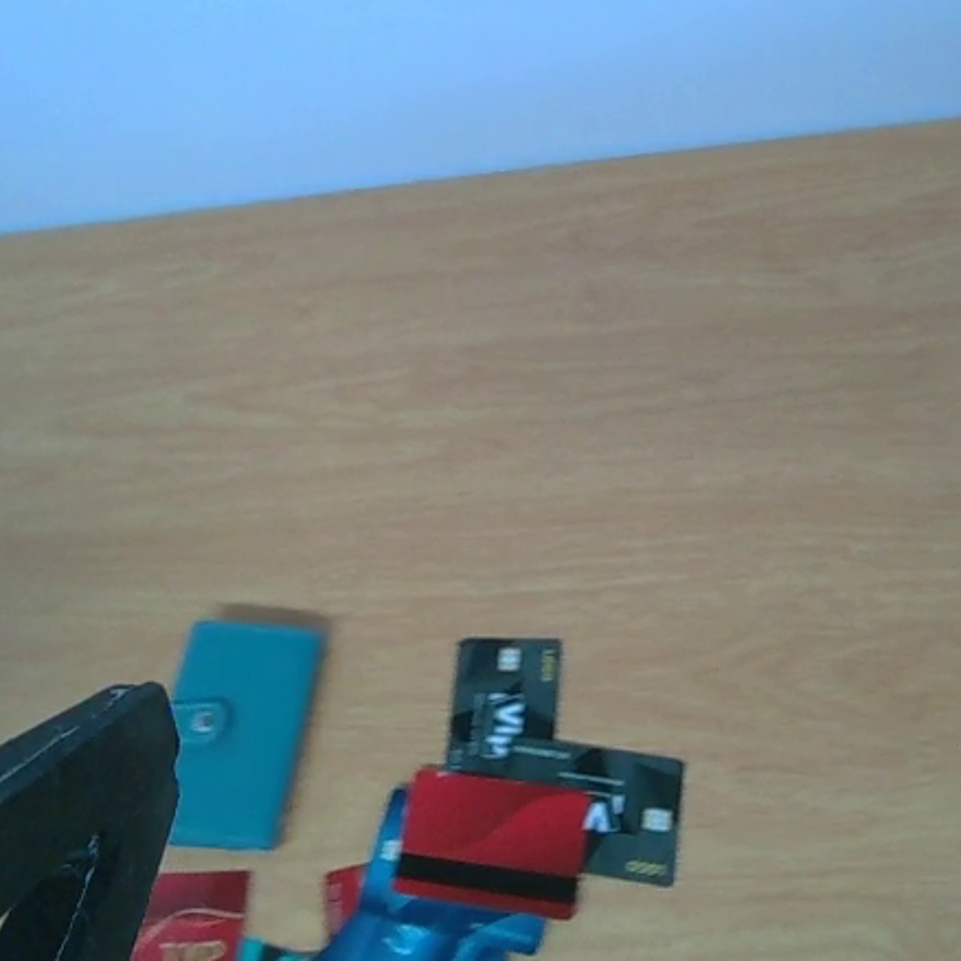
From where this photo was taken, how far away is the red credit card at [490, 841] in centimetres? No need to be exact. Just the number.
39
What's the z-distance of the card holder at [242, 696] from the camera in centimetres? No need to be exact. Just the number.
43
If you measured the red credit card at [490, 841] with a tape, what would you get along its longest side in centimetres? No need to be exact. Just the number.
8
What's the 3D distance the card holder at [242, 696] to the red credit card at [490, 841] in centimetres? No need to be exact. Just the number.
15
